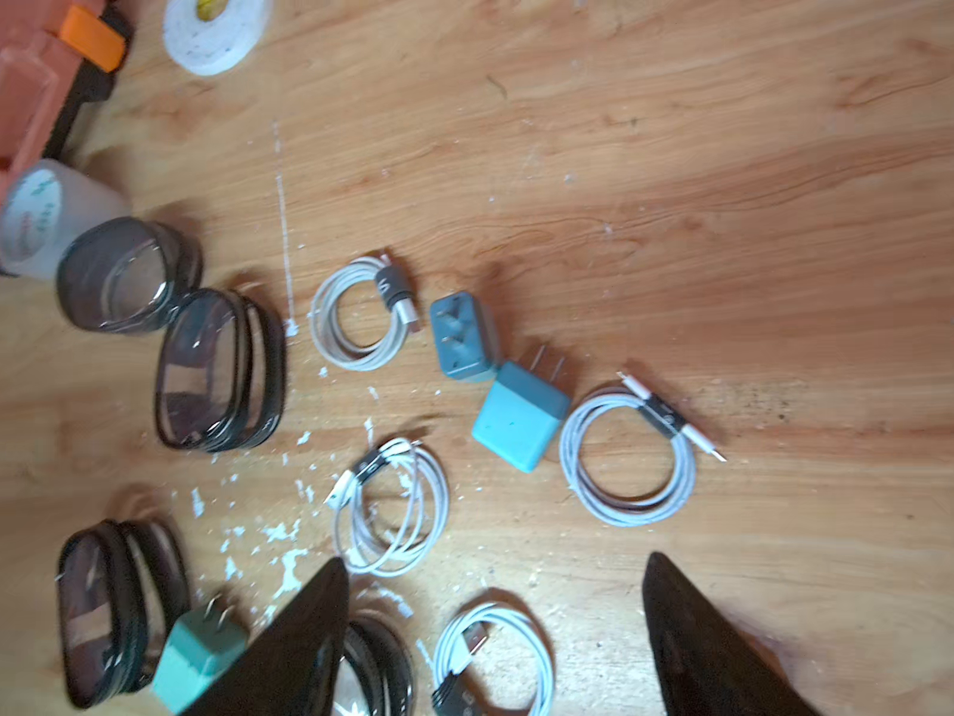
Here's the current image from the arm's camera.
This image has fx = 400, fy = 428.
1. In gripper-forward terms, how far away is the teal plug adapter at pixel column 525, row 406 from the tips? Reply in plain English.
Still 0.118 metres.
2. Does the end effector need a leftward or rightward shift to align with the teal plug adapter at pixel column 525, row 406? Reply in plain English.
My answer: right.
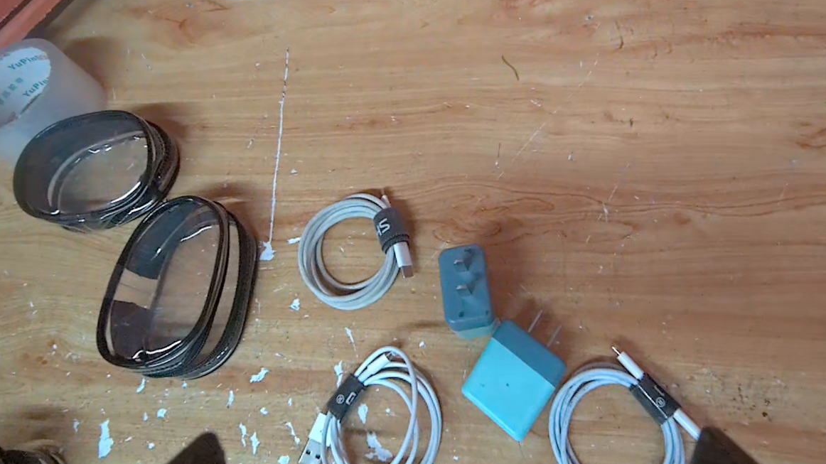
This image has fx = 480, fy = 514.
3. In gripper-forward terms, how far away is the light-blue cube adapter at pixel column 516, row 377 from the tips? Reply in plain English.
Still 0.123 metres.
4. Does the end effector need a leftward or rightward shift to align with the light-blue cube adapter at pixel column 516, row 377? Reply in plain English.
My answer: right.
